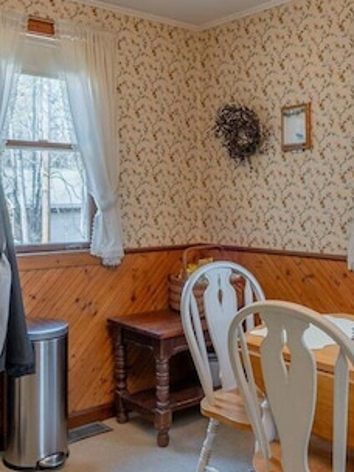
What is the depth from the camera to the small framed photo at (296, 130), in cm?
329.3
